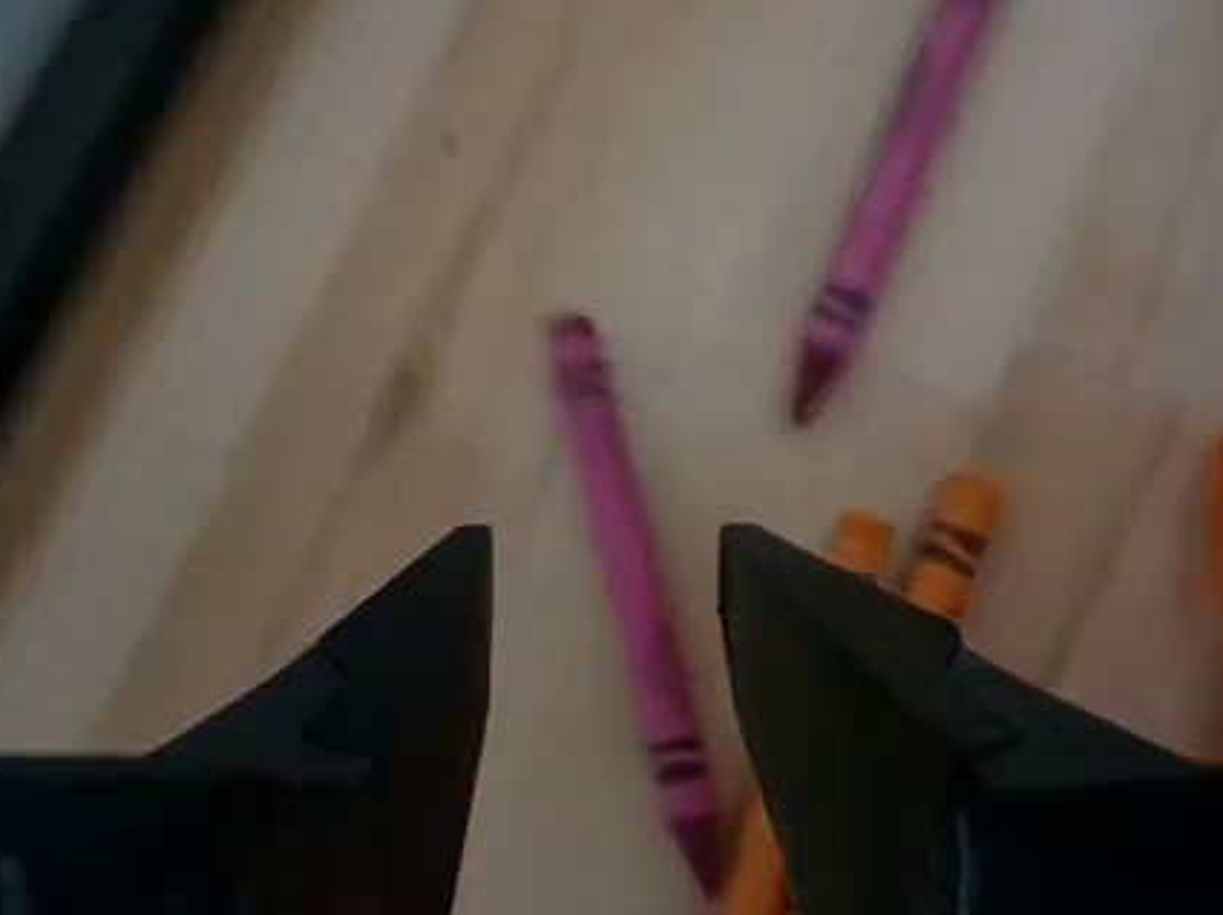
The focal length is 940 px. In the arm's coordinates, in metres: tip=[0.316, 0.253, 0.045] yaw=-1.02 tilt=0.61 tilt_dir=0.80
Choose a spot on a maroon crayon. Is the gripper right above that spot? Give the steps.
Maroon crayon: pixel (625, 559)
Spot straight below the gripper: (649, 588)
Offset right in the image ≈ -0.003 m
Offset up in the image ≈ 0.004 m
Image right, in the arm's axes = (cos(yaw), sin(yaw)) = (cos(-1.02), sin(-1.02)) = (0.523, -0.852)
Image up, in the arm's axes = (-sin(yaw), cos(yaw)) = (0.852, 0.523)
Move = offset right × image right + offset up × image up = -0.003 × (0.523, -0.852) + 0.004 × (0.852, 0.523) = (0.002, 0.005) m
New position = tip + move = (0.316, 0.253) + (0.002, 0.005) = (0.318, 0.258) m
Length of the move = √(0.002² + 0.005²) = 0.005 m
Lined up (within 0.02 m)? 0.005 < 0.02, so yes
